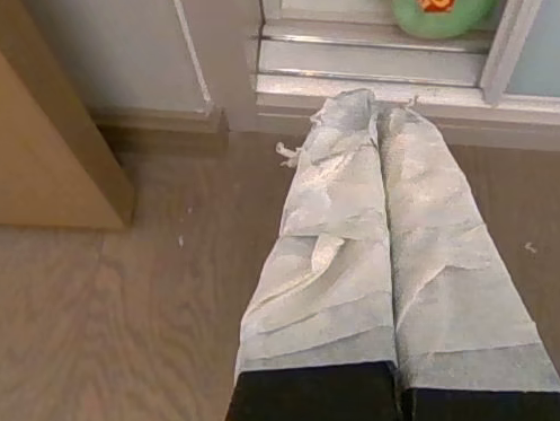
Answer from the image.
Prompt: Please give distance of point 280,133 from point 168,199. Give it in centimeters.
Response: 13.9 cm

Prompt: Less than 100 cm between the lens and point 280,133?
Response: yes

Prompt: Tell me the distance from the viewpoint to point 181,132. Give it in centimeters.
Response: 75.6 cm

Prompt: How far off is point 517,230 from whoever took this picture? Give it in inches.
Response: 29.6 in

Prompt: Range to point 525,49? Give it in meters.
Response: 0.644 m

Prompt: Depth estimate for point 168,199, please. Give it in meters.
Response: 0.783 m

